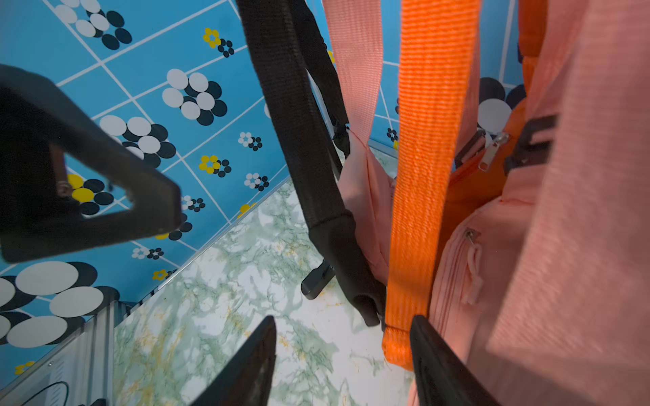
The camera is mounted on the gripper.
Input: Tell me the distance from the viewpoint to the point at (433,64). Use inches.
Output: Roughly 3.0 inches.
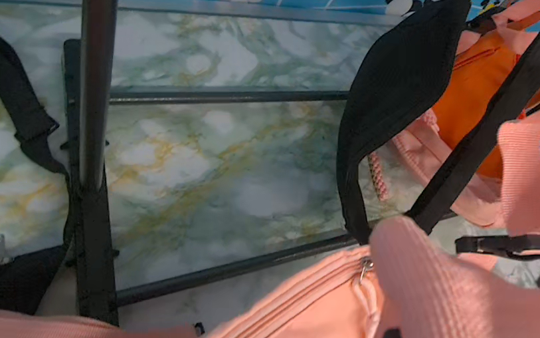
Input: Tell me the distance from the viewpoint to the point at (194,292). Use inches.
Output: Roughly 19.3 inches.
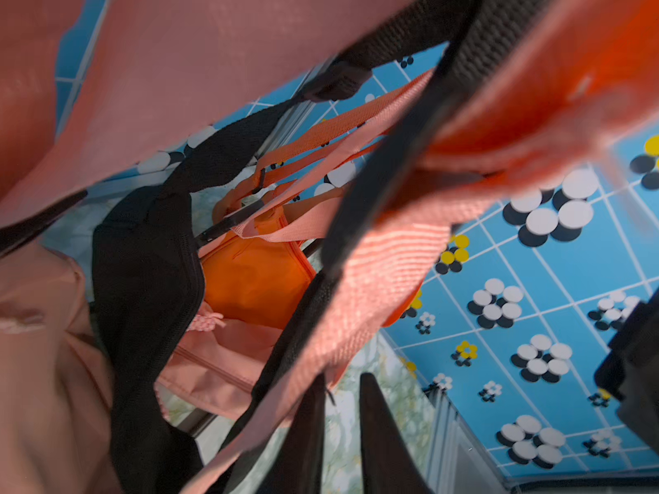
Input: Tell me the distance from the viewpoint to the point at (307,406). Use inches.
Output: Roughly 3.1 inches.
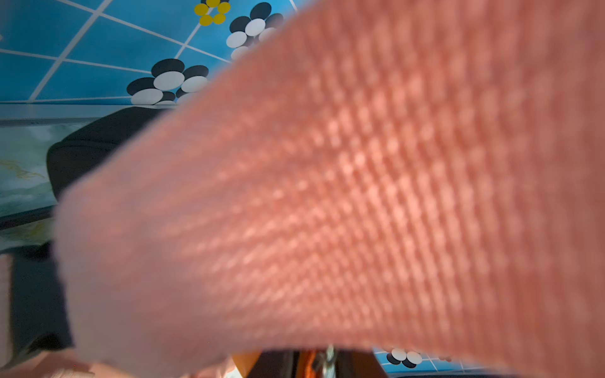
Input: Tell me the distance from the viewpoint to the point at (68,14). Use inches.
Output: Roughly 9.0 inches.
